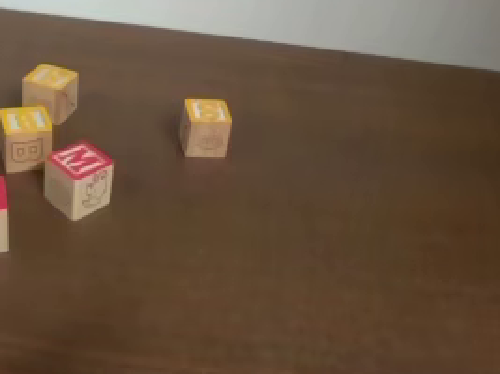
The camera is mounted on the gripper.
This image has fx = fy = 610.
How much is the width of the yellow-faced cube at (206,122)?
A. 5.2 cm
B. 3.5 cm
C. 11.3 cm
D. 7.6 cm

B

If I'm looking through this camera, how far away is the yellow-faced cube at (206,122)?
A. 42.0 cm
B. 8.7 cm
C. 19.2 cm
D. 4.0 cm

A

